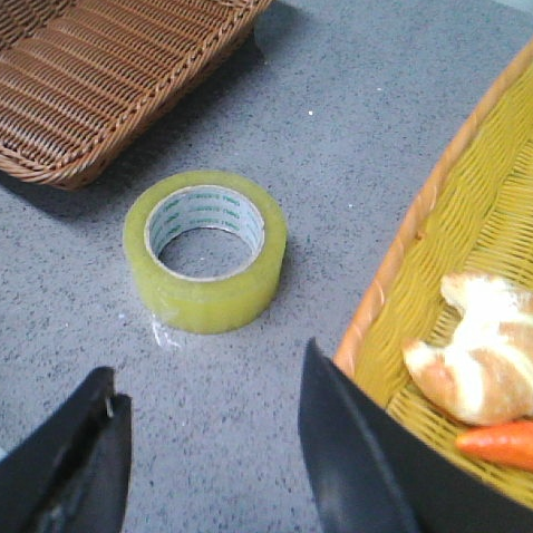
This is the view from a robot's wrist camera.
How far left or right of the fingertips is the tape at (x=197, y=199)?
Left: 0.3 inches.
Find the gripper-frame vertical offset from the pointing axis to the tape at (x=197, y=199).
Down: 1.3 inches.
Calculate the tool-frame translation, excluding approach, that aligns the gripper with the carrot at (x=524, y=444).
Right: 6.6 inches and down: 5.0 inches.
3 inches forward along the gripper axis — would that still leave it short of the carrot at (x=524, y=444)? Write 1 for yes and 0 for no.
1
